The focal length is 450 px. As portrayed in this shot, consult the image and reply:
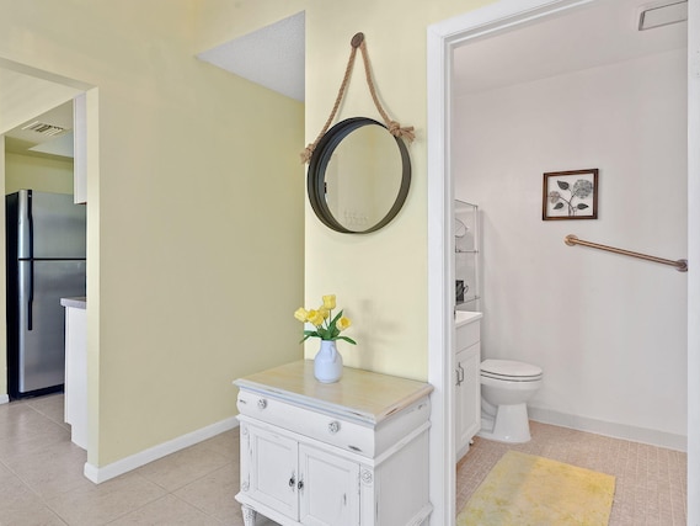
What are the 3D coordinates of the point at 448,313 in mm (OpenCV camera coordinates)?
(385, 197, 1759)

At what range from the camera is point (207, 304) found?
2906mm

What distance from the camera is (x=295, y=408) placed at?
1.67 metres

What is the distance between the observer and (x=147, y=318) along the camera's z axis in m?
2.57

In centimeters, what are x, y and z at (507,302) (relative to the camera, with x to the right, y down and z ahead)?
(116, 29, 331)

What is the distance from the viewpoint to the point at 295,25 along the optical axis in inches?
91.0

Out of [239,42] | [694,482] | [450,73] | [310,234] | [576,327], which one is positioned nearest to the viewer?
[694,482]

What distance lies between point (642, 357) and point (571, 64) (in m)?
1.92

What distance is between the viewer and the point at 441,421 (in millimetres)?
1764

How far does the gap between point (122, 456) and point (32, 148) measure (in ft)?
9.66

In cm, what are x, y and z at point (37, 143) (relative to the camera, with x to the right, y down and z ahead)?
(-267, -102, 378)

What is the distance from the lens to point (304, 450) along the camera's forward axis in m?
1.66

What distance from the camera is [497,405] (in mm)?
2915

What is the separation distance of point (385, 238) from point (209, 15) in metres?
1.84

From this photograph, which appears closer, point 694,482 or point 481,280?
point 694,482

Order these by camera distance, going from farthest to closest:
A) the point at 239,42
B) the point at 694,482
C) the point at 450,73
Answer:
the point at 239,42, the point at 450,73, the point at 694,482

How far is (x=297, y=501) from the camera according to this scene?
1690 millimetres

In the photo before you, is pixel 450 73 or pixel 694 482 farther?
pixel 450 73

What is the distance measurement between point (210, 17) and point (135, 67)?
0.54m

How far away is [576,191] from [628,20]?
102 centimetres

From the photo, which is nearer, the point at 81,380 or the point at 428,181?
the point at 428,181

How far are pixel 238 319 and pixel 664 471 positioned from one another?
267 centimetres

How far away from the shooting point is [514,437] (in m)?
2.83
